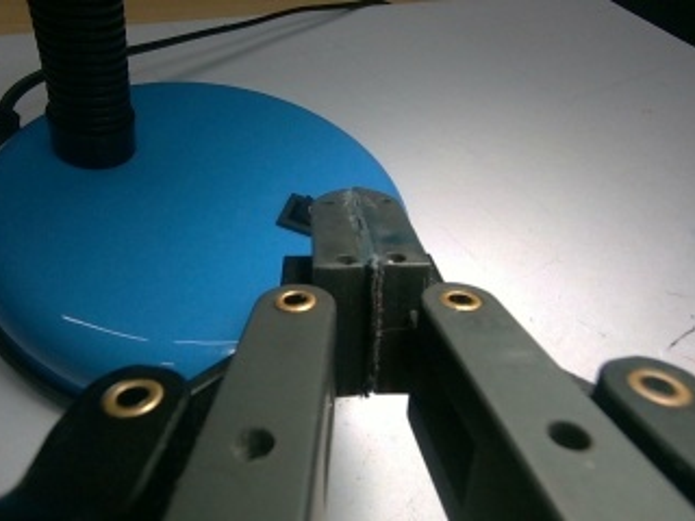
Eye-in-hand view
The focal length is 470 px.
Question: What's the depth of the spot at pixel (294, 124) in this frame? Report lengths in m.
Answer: Roughly 0.185m.

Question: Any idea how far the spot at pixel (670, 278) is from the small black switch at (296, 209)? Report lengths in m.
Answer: About 0.180m, straight-line.

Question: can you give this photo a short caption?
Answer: robot gripper reaching over a round blue base

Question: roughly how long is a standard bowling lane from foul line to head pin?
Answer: it's about 18 metres, or 60 feet.

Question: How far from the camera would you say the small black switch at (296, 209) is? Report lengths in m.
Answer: About 0.152m.

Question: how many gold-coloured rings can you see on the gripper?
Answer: four of them

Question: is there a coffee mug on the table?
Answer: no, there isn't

